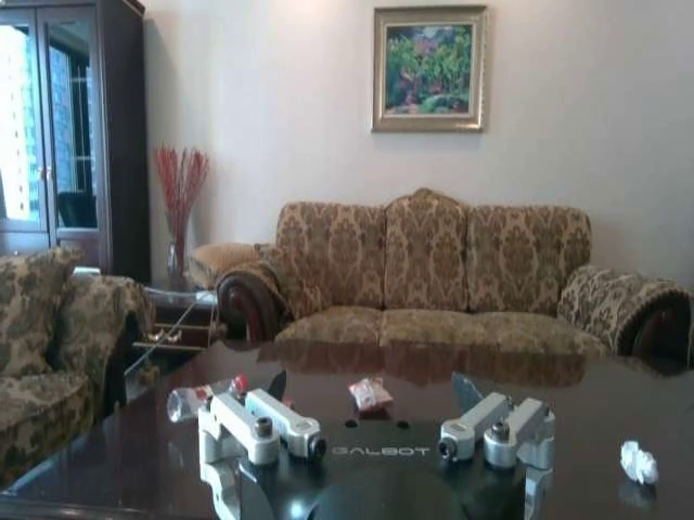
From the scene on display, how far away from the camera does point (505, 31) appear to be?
2.486m

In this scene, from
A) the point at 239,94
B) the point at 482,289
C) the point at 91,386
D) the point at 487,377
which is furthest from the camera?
the point at 239,94

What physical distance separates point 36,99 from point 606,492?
3419mm

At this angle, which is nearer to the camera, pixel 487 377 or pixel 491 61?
pixel 487 377

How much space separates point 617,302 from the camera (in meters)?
1.677

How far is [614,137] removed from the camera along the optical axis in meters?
2.443

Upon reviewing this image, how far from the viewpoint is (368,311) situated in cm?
216.3

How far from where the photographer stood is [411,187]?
261.5 centimetres

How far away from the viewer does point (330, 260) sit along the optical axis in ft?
7.736

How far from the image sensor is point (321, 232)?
2.388m

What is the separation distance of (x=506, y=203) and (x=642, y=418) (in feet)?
6.026

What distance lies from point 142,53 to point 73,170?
85.0 cm

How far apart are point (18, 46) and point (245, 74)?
151.0 centimetres

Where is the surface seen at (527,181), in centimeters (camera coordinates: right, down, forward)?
(127.2, -43.5, 252.1)

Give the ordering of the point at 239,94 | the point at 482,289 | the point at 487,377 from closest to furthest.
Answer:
the point at 487,377 < the point at 482,289 < the point at 239,94

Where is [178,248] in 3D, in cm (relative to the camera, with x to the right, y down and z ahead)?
(-129.1, -7.6, 263.6)

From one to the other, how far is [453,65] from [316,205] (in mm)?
1242

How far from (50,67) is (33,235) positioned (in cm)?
89.4

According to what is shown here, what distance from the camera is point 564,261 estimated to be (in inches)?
85.69

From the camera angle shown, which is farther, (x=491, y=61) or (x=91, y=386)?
(x=491, y=61)

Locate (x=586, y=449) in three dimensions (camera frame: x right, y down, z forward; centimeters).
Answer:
(49.6, 29.5, 73.4)

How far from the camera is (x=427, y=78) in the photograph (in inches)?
100.30

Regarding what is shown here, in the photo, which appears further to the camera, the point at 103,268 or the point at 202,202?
the point at 202,202
